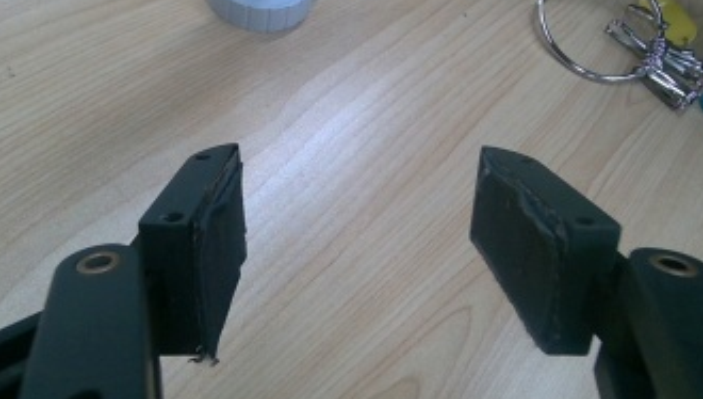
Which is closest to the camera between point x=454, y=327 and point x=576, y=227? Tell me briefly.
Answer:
Looks like point x=576, y=227.
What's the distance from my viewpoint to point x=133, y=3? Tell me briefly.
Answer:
I'd say 0.222 metres.
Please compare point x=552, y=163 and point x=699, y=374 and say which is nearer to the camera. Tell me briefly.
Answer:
Point x=699, y=374, by the look of it.
